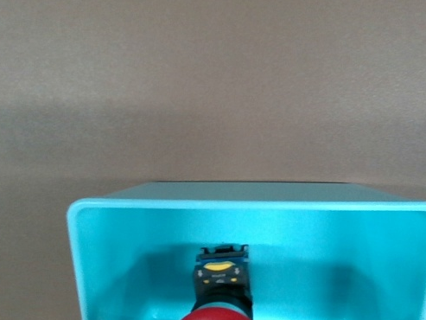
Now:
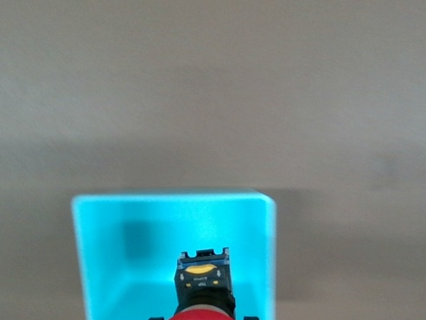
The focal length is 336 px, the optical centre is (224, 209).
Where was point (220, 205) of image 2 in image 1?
[303, 208]
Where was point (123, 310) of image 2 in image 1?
out of view
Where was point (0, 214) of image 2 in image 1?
out of view
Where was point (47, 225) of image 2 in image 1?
[29, 233]
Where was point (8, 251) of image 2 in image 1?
out of view
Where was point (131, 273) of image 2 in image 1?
[158, 307]
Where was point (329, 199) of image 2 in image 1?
out of view
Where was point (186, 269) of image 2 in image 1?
moved
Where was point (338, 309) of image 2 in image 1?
out of view
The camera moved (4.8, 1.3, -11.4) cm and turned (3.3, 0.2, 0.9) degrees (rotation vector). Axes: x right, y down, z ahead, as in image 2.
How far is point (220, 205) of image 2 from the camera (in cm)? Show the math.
In image 1: (303, 208)
Lens distortion: small
Corrected for the turn = (303, 208) rotated by (-3.3, -0.2, -0.9) degrees = (302, 226)
Shift in x = 302 - 220 = 82 px
Pixels from centre = 302 - 224 = 78 px
Depth = (focal length * move right - pixels from centre * move ahead) / shift = (336 * 4.8 - 78 * (-11.4)) / 82 = (1612.8 - (-889.2)) / 82 = 2502 / 82 = 30.5 cm
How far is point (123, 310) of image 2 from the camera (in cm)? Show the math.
In image 1: out of view, so can't triangulate
Estimated depth ~ 28.2 cm
